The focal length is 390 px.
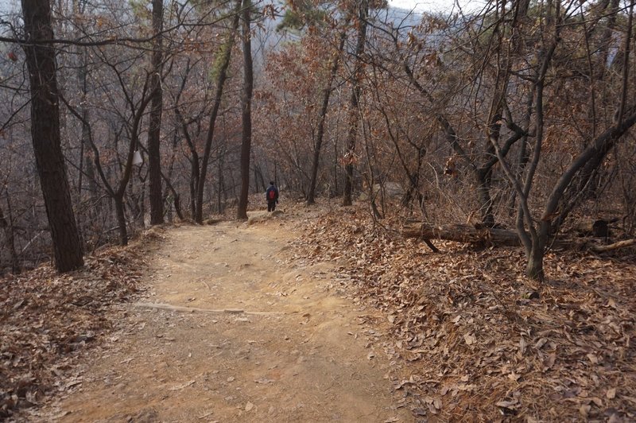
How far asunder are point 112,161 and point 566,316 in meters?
20.8

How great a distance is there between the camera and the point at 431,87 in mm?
7148

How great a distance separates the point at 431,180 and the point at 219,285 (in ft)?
17.2

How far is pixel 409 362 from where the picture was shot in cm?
431

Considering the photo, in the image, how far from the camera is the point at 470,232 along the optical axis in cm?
650

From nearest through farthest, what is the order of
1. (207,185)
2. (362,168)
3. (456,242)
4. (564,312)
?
1. (564,312)
2. (456,242)
3. (362,168)
4. (207,185)

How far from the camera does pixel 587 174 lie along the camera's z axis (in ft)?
16.7

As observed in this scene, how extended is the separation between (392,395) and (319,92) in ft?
38.8

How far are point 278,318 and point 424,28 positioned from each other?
519 centimetres

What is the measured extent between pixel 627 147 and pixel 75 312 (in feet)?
28.3

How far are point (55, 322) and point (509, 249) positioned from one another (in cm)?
670

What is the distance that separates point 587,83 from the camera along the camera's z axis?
18.9ft

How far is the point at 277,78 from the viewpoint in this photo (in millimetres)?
18547

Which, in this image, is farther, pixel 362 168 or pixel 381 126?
pixel 362 168

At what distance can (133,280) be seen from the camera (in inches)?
299

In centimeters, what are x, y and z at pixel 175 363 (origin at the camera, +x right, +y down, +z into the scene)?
(-170, 181, 466)

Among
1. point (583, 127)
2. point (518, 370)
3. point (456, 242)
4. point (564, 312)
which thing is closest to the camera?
point (518, 370)

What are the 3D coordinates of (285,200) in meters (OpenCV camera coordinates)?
(-2.13, -0.69, 25.22)

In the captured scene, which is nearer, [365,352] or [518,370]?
[518,370]

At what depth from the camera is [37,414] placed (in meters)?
3.64

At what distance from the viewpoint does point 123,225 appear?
1130 cm

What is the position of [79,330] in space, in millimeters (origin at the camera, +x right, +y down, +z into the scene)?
(-3163, 1574, 5184)

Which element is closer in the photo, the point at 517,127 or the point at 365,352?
the point at 365,352
